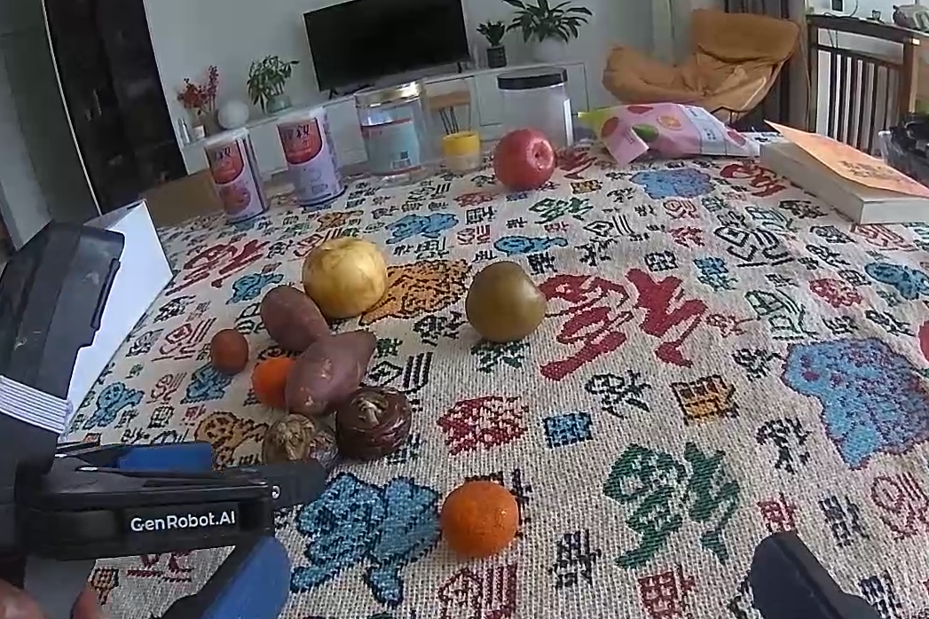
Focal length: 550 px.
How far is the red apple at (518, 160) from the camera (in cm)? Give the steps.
Real span ~ 6.6 cm
Opposite edges: (493, 160), (555, 160)
Span in the image = 555 - 493 = 62 px
Distance from the camera = focal length * real span / span in the image = 550 * 6.6 / 62 = 58.5 cm
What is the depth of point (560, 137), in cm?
62.6
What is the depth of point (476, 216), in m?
0.531
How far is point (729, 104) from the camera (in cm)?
172.4
